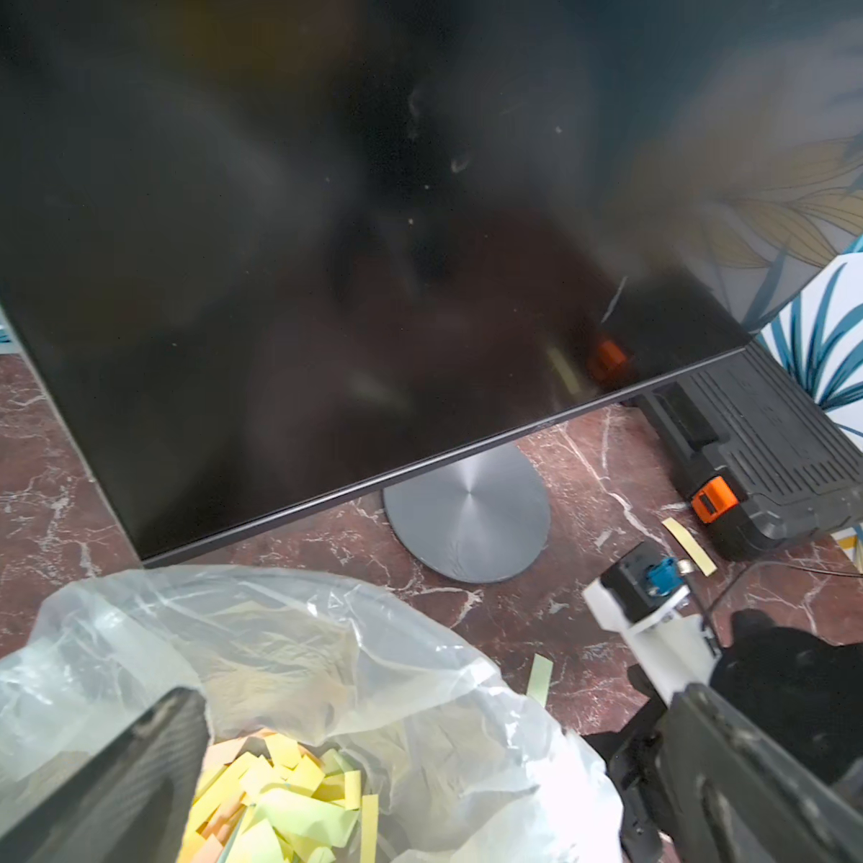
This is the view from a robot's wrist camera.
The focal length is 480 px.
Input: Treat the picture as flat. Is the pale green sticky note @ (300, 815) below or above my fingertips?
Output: below
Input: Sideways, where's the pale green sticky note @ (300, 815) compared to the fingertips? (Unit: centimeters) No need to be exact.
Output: 9 centimeters to the left
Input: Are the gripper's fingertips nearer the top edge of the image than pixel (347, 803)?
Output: yes
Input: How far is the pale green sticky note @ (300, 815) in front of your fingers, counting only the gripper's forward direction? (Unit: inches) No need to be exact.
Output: ~4 inches
